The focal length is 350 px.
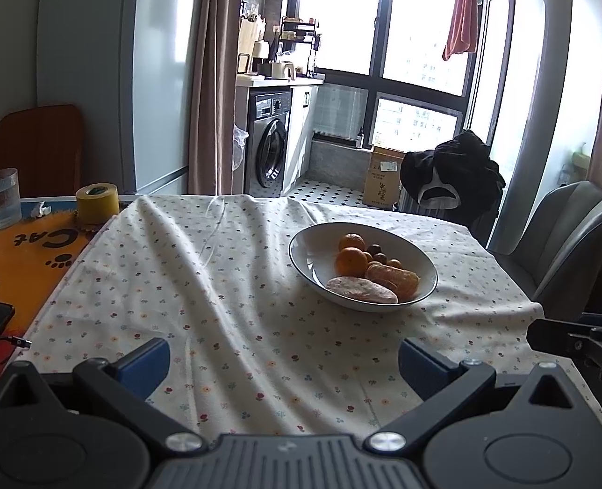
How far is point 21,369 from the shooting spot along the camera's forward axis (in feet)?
0.221

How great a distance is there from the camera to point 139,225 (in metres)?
0.537

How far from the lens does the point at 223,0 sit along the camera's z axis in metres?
1.088

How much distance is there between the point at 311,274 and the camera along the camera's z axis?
0.458 meters

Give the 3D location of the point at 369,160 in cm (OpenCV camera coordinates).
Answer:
(53.9, -65.5, 262.4)

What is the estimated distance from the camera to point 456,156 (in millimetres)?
1281

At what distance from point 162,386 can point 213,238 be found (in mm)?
285

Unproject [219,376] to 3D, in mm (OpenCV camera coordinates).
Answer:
(-77, 126, 309)

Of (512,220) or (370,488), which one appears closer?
(370,488)

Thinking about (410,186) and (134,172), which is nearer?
(134,172)

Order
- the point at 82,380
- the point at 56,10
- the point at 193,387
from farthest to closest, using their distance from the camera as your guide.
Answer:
the point at 56,10, the point at 193,387, the point at 82,380

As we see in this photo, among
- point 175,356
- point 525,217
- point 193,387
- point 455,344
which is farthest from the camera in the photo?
point 525,217

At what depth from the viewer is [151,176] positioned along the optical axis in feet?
3.642

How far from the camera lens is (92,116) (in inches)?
37.35

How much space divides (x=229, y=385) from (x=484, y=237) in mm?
1442

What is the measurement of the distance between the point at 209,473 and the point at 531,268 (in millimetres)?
1498

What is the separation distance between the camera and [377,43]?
8.249 feet

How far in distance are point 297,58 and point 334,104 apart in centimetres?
53.5

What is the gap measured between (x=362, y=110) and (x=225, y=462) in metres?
3.110

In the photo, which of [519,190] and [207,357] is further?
[519,190]

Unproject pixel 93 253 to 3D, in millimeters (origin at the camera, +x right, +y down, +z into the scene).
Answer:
(-297, 11, 434)

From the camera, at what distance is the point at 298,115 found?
7.999ft

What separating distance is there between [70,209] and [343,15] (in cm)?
285.8
